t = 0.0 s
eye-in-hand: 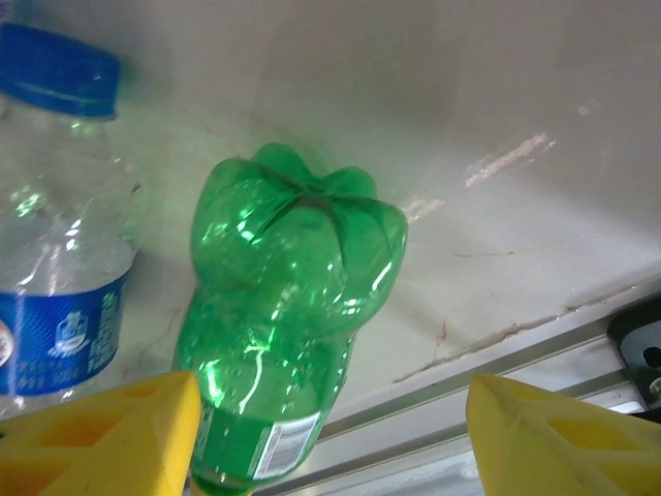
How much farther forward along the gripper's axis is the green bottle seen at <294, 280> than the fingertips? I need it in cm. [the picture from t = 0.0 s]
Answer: 2 centimetres.
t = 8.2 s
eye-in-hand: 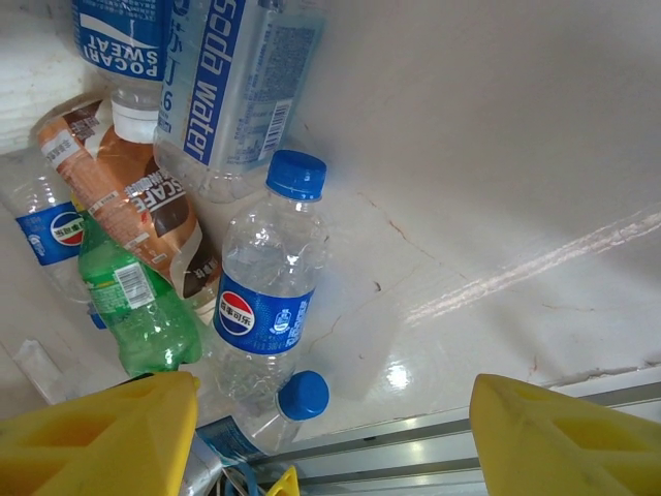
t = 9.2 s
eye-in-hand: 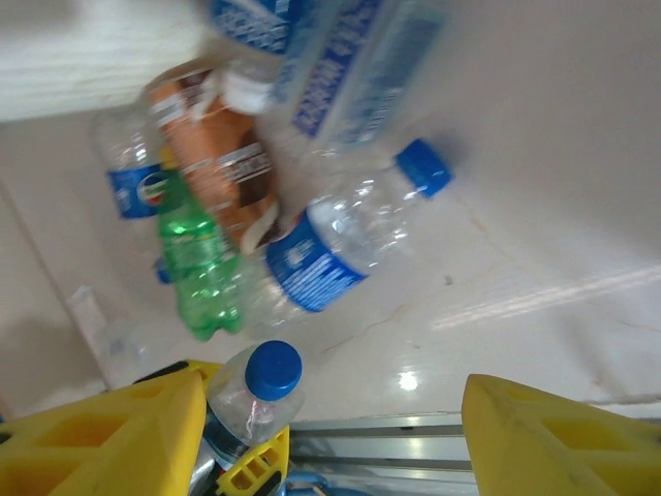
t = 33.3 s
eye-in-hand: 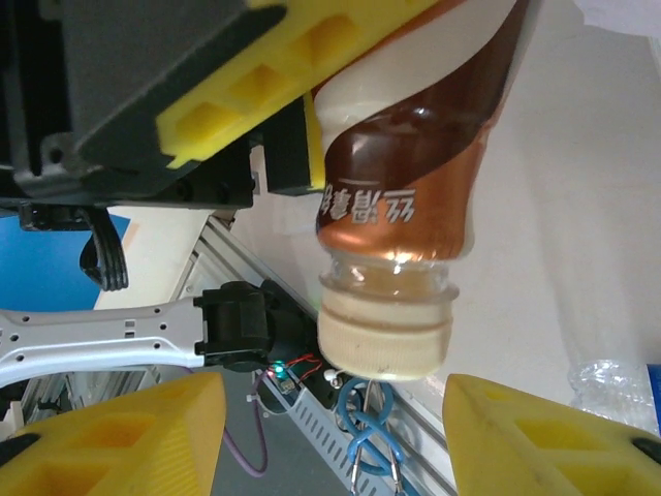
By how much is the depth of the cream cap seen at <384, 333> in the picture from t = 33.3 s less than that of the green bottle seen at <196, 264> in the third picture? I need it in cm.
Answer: 24 centimetres.
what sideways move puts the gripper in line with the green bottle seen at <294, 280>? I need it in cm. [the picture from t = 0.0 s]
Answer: 1 centimetre left.
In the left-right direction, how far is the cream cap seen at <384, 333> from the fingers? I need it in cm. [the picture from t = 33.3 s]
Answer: 1 centimetre right.
